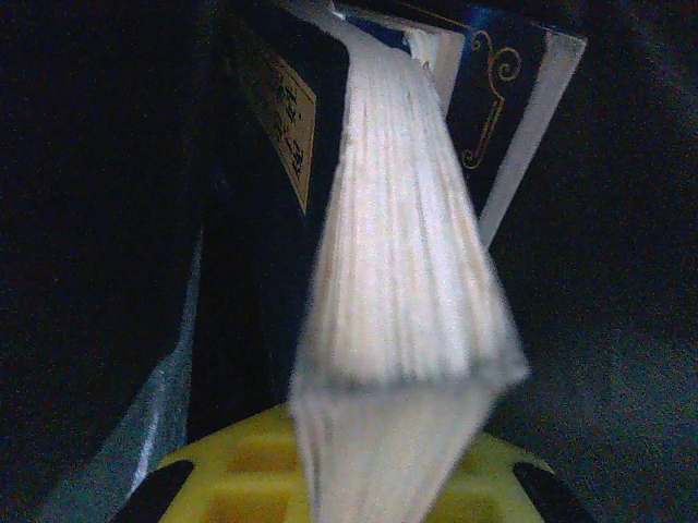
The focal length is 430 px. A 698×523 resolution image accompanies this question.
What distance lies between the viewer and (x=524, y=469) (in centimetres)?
6.2

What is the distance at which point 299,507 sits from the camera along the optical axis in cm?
5.4

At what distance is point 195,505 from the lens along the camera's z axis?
5.4 centimetres

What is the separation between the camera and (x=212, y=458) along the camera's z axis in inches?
2.54

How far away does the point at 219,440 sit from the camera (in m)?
0.07

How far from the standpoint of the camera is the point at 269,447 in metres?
0.07

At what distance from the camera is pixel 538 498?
55 mm
